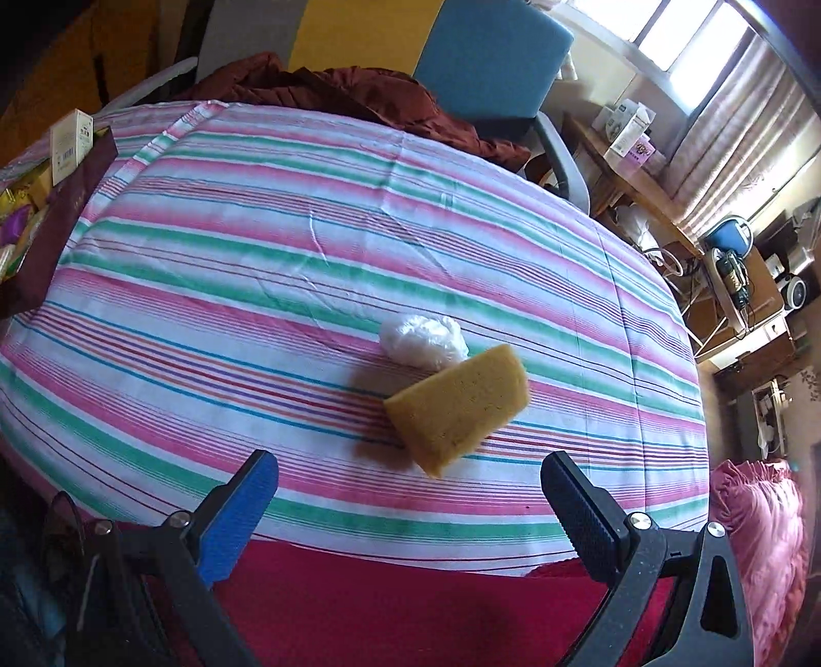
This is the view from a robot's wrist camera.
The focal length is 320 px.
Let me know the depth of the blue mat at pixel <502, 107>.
no blue mat in view
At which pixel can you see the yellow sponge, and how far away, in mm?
<458, 406>, 173 mm
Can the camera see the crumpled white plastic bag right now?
yep
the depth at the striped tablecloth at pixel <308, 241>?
245 mm
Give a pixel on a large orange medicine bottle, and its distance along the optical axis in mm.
not in the image
